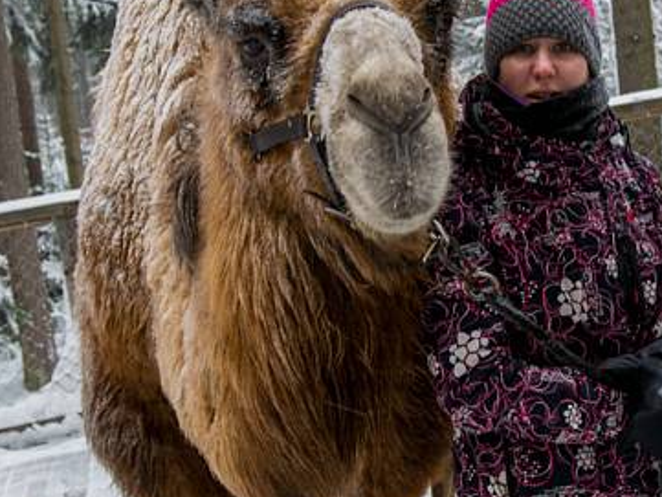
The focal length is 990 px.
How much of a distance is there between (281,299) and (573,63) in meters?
0.83

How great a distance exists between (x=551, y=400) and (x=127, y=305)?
1545 millimetres

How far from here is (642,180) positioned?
2.09 meters

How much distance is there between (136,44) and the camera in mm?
3490

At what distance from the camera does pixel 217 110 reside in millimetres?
2423

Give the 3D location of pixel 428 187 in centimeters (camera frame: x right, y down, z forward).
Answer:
(17, -11, 172)

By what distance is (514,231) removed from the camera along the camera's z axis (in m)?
2.01

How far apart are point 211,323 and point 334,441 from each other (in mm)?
409

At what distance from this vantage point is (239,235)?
7.62ft

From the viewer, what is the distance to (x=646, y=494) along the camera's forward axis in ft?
6.68

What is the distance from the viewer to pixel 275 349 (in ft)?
7.57

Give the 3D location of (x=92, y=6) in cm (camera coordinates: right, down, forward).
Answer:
(-322, -332, 1386)

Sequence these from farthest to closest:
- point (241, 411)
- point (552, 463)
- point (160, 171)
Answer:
point (160, 171)
point (241, 411)
point (552, 463)

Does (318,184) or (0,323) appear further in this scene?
(0,323)

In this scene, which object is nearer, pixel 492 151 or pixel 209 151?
pixel 492 151

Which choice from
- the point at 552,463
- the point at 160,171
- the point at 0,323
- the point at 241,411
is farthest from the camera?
the point at 0,323

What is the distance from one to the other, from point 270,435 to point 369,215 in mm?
814

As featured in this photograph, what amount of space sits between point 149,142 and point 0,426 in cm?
355

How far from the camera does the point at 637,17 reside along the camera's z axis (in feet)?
23.1

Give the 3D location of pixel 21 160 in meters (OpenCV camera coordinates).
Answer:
(-3.51, -1.03, 11.87)

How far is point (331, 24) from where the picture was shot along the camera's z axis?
6.18 ft

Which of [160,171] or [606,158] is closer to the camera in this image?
[606,158]

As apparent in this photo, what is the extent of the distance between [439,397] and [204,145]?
0.90 m
